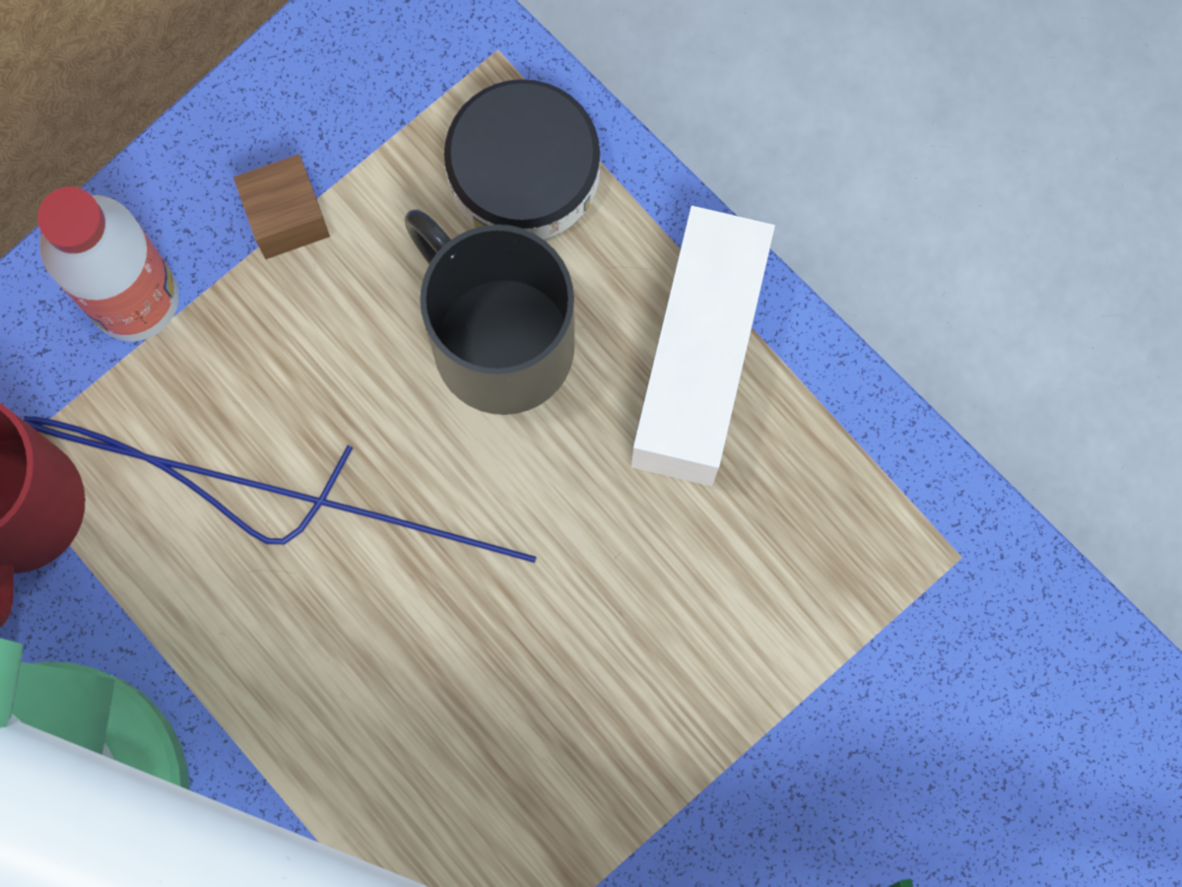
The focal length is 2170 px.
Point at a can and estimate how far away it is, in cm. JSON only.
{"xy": [523, 158], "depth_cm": 117.4}
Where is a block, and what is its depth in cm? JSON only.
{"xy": [702, 346], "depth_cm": 113.1}
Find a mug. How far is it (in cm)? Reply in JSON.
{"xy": [495, 313], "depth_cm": 119.0}
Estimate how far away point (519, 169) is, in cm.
117.3
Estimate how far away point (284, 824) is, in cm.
114.2
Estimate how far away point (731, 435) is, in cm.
118.2
